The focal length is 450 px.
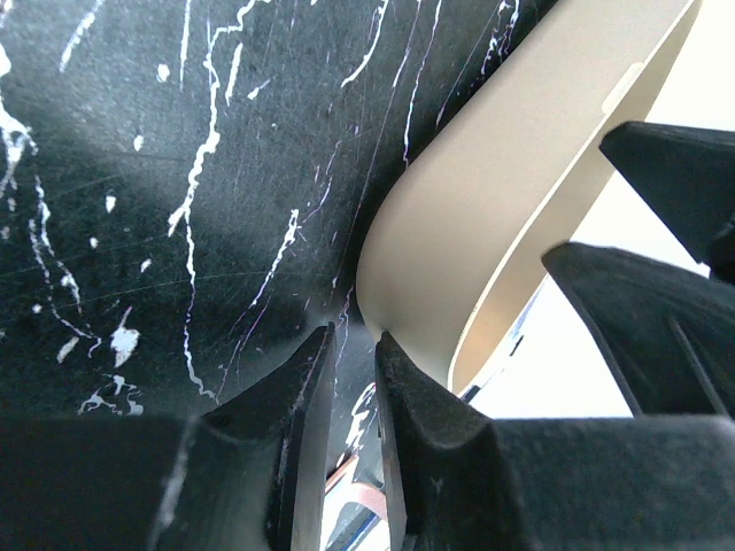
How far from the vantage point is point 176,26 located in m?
0.07

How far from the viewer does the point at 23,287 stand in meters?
0.07

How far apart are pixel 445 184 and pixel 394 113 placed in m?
0.02

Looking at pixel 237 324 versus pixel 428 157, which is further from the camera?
pixel 428 157

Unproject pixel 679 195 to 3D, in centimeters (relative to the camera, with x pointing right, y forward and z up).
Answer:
(13.0, 18.1, 3.4)

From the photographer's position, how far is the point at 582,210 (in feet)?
0.76

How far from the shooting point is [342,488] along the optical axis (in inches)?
10.98

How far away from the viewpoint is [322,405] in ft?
0.35

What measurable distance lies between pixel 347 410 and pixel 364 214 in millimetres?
121

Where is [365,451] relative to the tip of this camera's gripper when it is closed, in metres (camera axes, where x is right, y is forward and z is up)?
(0.006, 0.150, -0.096)

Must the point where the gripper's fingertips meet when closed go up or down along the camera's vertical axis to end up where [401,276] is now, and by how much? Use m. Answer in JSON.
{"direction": "up", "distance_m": 0.020}

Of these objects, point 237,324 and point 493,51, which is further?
point 493,51

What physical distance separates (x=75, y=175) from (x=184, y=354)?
5.1 centimetres

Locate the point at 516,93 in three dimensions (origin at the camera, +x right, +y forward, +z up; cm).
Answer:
(4.9, 13.9, 5.7)

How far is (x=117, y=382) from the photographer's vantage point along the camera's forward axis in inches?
3.59

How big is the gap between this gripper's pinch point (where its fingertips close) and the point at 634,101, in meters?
0.19

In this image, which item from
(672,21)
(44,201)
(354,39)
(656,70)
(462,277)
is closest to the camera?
(44,201)

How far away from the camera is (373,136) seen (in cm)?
12.0

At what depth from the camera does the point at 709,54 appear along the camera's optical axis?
547mm

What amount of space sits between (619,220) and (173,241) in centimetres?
70.6

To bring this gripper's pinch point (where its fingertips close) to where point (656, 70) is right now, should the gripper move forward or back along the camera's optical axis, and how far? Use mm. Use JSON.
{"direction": "forward", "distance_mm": 62}

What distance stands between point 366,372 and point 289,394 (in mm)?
132

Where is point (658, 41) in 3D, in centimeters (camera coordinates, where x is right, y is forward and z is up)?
(9.4, 13.9, 7.4)

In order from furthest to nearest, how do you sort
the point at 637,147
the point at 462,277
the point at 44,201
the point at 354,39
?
the point at 637,147 → the point at 462,277 → the point at 354,39 → the point at 44,201

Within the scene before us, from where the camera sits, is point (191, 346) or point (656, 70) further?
point (656, 70)

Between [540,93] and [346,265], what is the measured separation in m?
0.08

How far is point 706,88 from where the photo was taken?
1.829 ft
